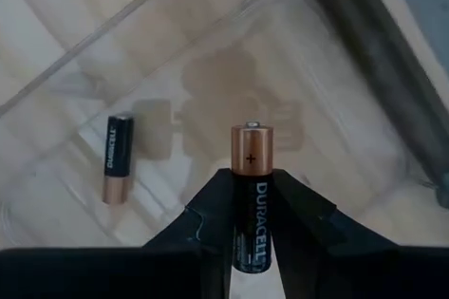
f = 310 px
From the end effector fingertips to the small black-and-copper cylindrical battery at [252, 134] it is 22 mm.
